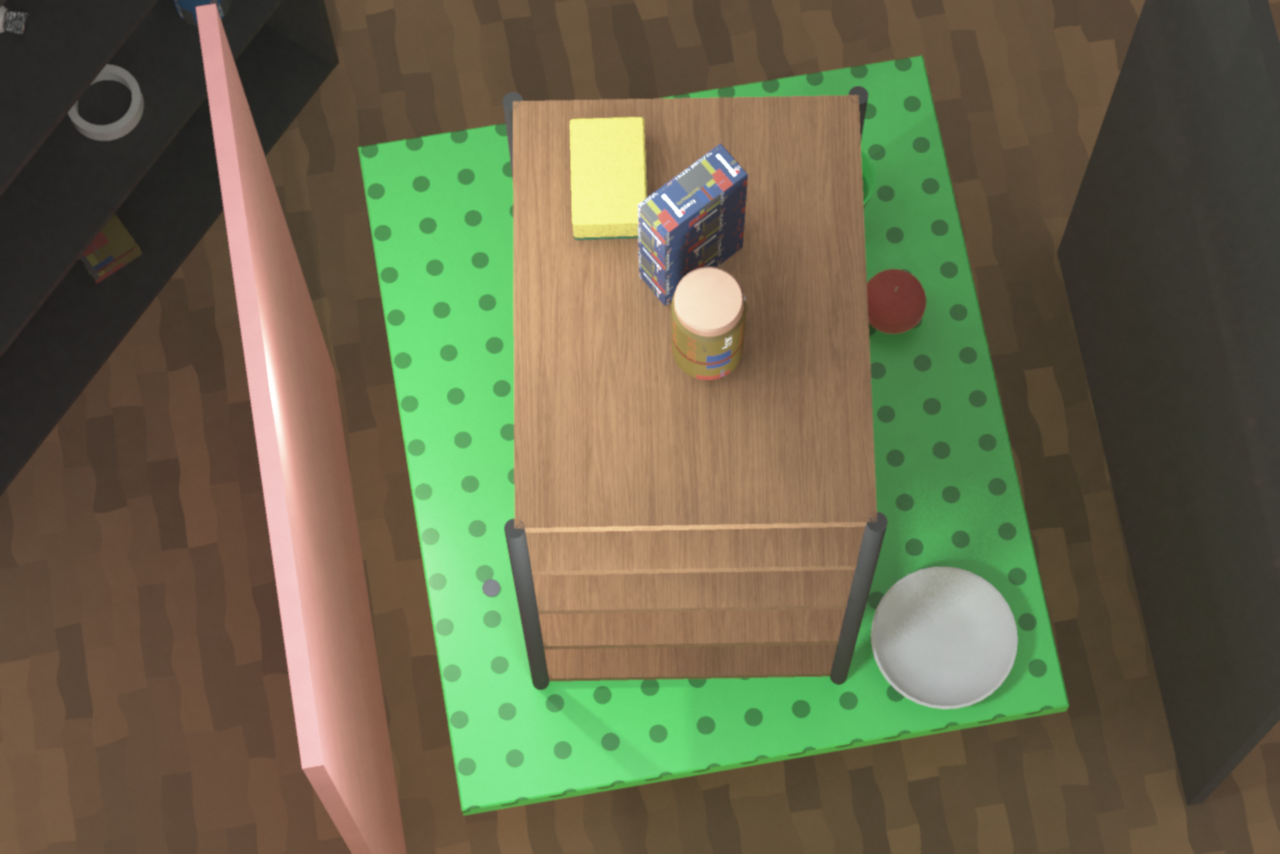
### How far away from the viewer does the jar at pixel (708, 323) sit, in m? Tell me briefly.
Approximately 2.48 m.

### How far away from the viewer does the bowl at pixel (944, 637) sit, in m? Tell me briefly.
Approximately 3.12 m.

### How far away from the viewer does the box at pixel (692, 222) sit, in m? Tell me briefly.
Approximately 2.48 m.

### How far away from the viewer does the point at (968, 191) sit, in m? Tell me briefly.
Approximately 4.10 m.

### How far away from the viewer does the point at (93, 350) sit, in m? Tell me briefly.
Approximately 4.02 m.

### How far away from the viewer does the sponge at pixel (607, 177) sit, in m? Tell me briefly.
Approximately 2.61 m.

